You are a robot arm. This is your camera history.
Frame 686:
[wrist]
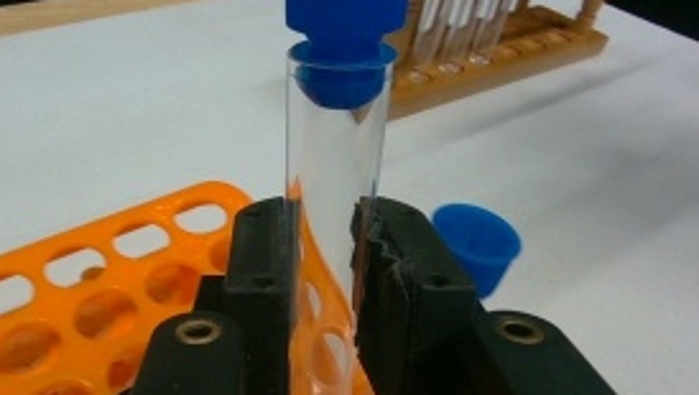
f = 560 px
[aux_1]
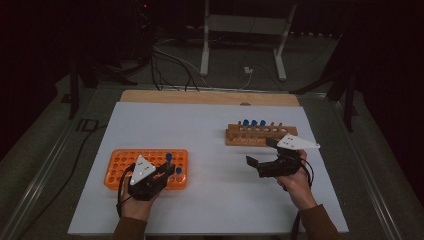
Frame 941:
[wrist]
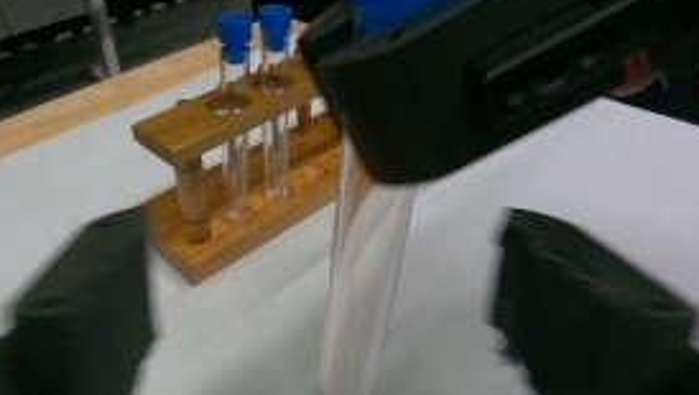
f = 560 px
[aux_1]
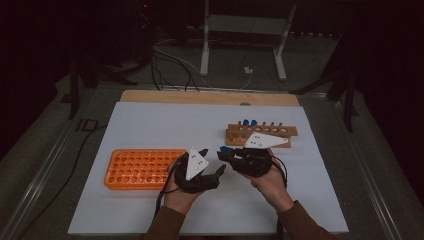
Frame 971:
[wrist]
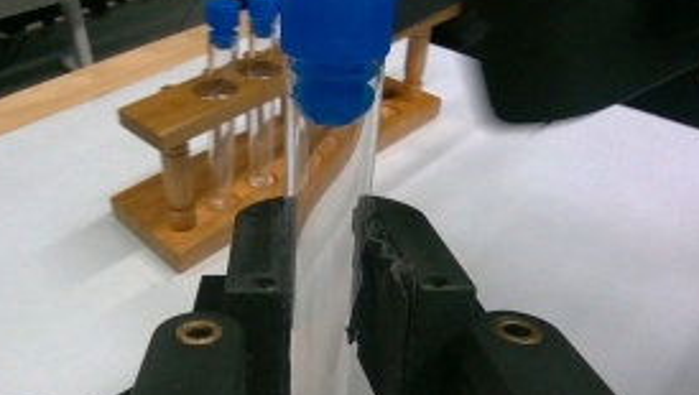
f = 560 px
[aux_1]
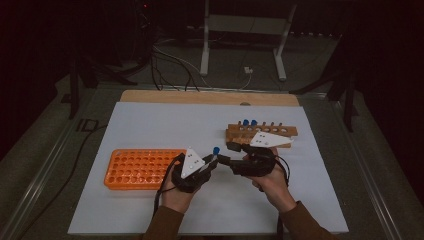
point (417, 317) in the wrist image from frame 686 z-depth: 0.071 m
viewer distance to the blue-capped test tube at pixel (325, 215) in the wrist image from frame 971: 0.076 m
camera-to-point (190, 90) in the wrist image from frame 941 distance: 0.468 m
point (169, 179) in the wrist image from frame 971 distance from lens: 0.273 m
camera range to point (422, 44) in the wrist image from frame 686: 0.355 m
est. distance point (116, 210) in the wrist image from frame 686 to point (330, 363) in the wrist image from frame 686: 0.196 m
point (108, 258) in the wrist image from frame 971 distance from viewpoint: 0.290 m
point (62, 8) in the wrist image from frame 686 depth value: 0.444 m
